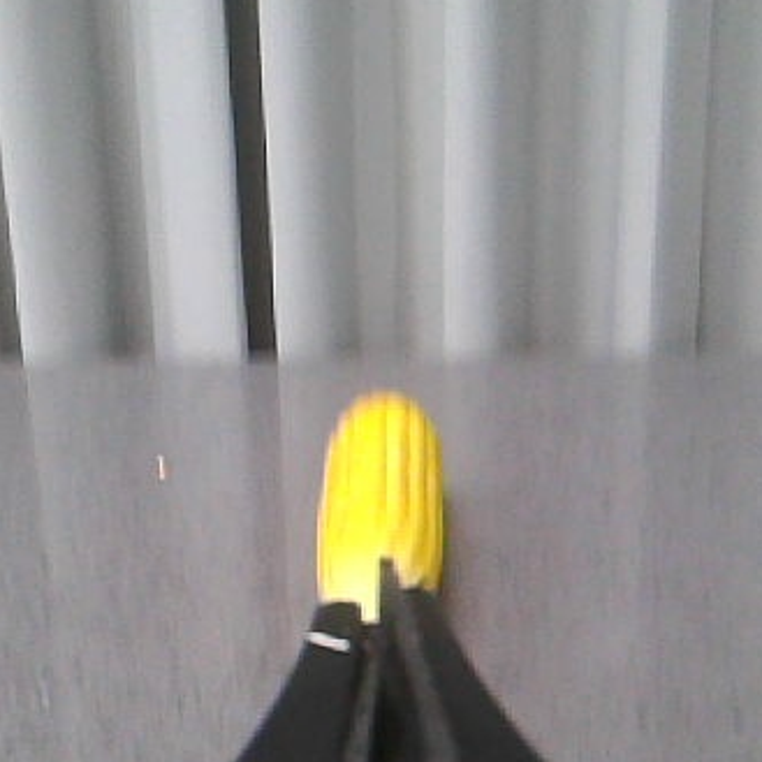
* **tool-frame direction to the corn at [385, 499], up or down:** down
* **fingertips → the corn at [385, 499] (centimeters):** 29
